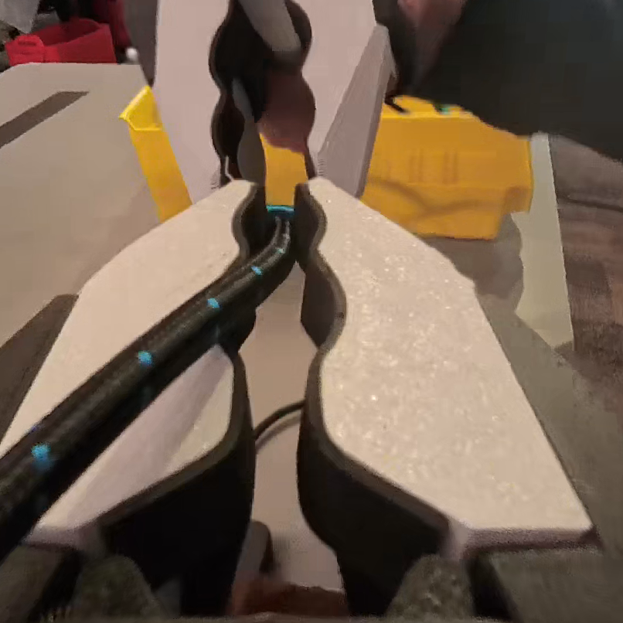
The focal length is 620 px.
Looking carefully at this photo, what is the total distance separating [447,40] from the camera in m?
0.26

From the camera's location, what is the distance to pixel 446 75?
0.885ft

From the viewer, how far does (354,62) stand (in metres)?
0.16

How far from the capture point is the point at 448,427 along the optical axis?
7.6cm

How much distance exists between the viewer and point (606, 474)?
0.07m

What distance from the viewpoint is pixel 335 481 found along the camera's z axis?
2.82 inches

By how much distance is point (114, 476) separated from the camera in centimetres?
7.0

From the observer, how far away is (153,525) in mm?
68
